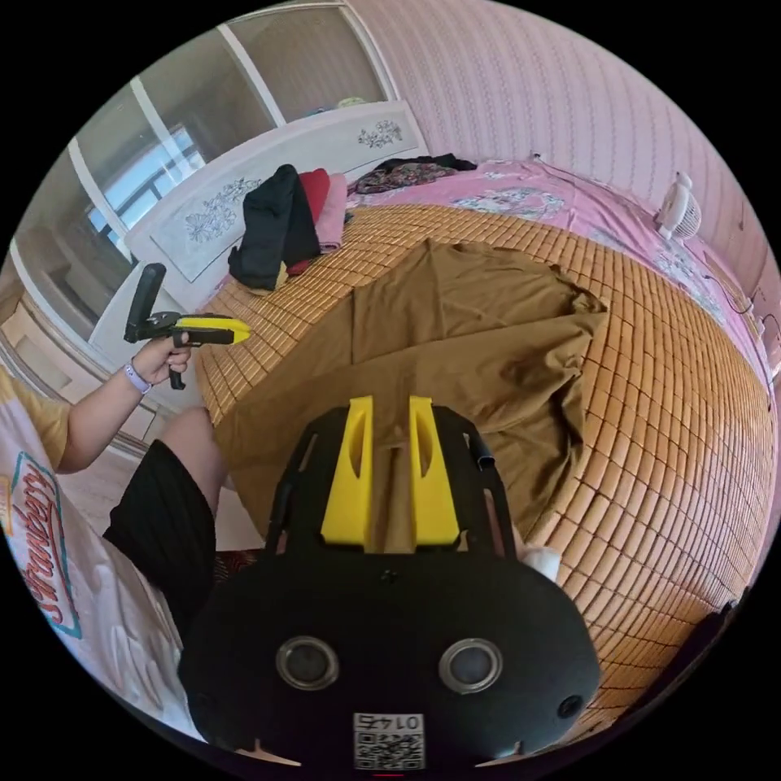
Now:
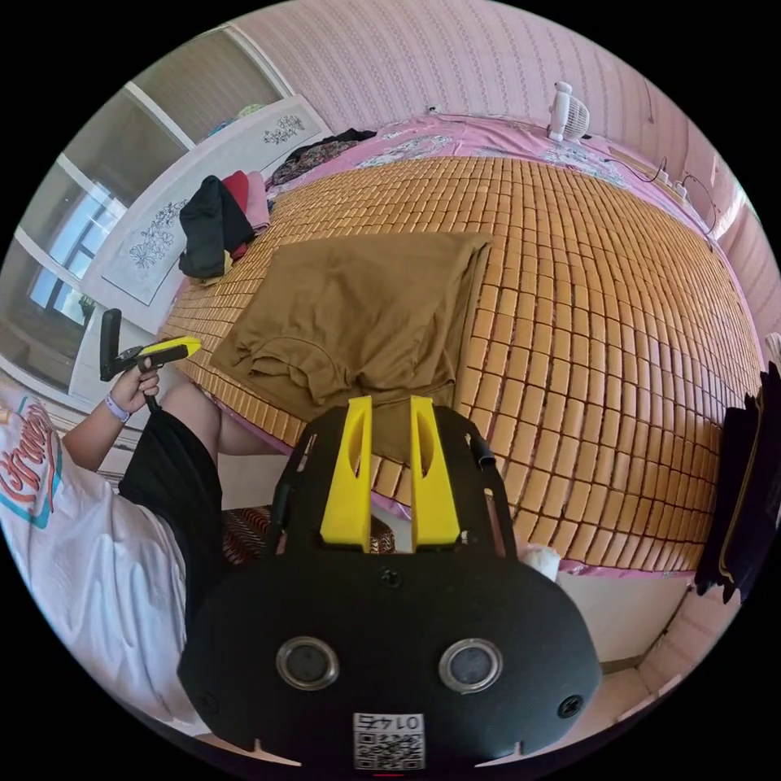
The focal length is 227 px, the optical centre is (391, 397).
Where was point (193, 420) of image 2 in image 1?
[195, 463]
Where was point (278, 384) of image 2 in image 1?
hidden
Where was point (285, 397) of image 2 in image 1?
hidden
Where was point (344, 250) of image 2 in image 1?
[427, 339]
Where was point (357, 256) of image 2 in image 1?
[443, 361]
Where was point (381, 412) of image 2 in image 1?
hidden
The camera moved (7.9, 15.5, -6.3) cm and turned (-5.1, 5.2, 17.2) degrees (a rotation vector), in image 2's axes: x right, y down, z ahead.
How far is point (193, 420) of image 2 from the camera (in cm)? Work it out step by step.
Same point in image 1: (195, 463)
Lens distortion: too large to triangulate
Depth: about 37.4 cm
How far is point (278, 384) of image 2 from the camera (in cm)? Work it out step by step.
Same point in image 1: hidden, so can't triangulate
Depth: about 31.0 cm
